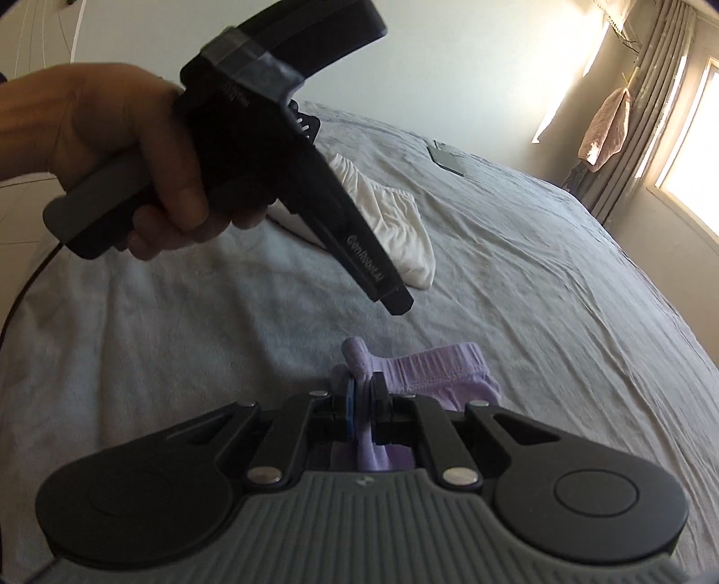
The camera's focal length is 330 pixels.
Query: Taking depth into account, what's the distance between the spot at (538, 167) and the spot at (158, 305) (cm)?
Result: Somewhere around 256.9cm.
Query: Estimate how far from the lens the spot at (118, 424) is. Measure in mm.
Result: That's 116mm.
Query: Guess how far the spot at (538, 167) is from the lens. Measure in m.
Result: I'd estimate 2.083m.
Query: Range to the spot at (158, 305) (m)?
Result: The camera is 0.175m from the spot at (158, 305).
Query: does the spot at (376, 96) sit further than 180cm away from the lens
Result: no
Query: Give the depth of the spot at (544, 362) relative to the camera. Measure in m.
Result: The camera is 0.288m from the spot at (544, 362).
